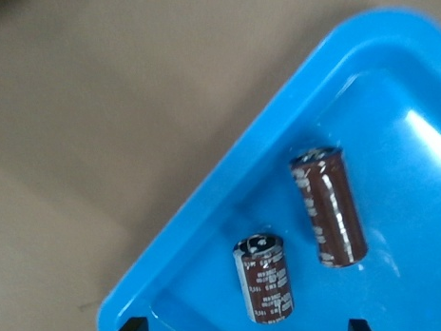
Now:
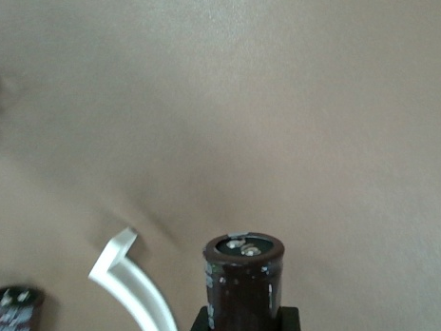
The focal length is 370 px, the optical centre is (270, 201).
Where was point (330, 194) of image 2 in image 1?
out of view
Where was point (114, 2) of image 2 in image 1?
out of view
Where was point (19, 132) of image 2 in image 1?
out of view
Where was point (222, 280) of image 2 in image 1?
moved
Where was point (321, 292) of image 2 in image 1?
out of view
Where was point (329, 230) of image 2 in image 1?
out of view
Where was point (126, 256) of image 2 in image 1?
out of view
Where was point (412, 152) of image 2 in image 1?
out of view
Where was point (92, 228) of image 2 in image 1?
out of view
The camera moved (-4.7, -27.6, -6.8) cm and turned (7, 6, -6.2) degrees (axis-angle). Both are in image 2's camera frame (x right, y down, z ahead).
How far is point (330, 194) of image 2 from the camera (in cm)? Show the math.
Match in image 1: out of view, so can't triangulate
Depth by eye ≈ 21.8 cm
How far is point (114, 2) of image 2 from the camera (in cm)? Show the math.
Match in image 1: out of view, so can't triangulate
Depth by eye ≈ 19.8 cm
